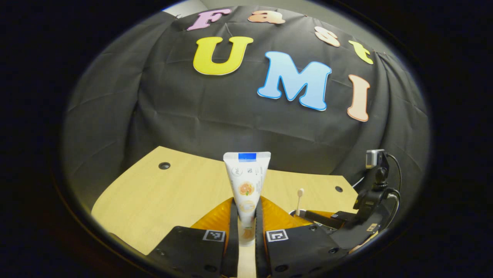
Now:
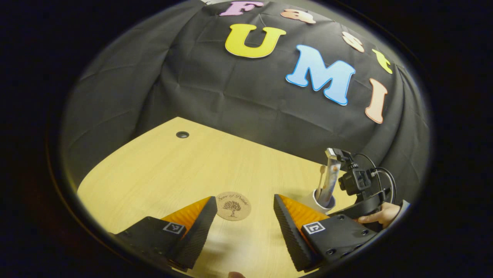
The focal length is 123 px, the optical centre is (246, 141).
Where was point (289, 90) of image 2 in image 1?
[263, 104]
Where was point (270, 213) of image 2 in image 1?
hidden
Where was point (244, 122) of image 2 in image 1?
[223, 143]
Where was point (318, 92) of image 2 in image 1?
[293, 101]
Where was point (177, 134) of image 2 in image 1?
[159, 166]
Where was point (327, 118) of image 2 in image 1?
[307, 127]
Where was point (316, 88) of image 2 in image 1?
[290, 98]
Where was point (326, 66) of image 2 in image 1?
[299, 71]
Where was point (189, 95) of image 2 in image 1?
[167, 122]
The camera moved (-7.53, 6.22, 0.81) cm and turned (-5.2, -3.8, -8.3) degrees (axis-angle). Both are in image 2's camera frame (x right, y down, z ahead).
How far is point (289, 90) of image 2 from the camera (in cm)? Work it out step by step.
Match in image 1: (263, 104)
Lens distortion: too large to triangulate
Estimated depth ≈ 62.9 cm
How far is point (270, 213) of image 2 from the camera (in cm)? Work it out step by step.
Match in image 1: hidden, so can't triangulate
Estimated depth ≈ 26.9 cm
